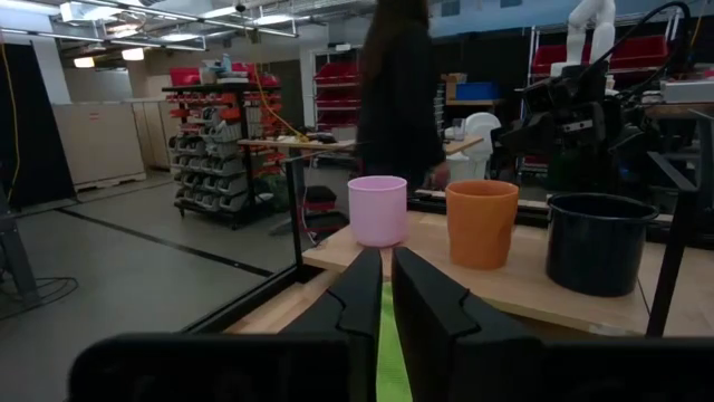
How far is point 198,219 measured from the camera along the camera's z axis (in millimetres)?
3129

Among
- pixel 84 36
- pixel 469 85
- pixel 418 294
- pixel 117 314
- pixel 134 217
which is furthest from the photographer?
pixel 84 36

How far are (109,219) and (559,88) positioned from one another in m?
3.695

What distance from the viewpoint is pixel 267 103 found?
299.6 cm

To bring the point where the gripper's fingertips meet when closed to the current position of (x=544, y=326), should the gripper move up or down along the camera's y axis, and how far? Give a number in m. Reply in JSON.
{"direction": "down", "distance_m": 0.112}

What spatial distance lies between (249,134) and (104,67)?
3075 mm

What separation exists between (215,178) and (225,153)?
250mm

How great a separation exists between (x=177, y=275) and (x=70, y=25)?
386.7cm

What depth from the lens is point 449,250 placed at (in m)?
0.504

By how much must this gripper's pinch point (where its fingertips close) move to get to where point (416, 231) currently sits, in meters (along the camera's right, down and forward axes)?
(0.080, 0.024, 0.460)

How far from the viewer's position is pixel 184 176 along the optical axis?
10.073ft

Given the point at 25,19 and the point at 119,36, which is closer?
the point at 25,19

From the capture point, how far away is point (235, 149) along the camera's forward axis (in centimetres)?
282.6

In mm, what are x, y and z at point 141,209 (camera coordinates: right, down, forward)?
(-2107, 48, 3459)

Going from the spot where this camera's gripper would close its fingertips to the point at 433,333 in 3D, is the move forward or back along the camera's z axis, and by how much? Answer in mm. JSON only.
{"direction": "back", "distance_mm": 40}

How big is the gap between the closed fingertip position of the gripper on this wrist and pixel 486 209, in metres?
0.341

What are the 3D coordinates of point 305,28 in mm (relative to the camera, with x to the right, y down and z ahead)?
(-695, -2244, 4591)

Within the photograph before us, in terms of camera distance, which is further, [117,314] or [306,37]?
[306,37]

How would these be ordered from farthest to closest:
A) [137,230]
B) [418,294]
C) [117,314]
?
[137,230] → [117,314] → [418,294]

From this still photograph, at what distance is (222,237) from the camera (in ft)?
8.944

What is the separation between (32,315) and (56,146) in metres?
2.355

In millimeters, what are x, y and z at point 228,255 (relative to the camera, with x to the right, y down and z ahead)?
(-883, 341, 2422)

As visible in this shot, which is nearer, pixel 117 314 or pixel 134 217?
pixel 117 314

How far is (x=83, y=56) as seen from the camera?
14.248ft

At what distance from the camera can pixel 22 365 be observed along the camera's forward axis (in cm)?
149.4

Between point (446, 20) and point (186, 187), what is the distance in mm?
3246

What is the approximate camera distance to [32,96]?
3286 mm
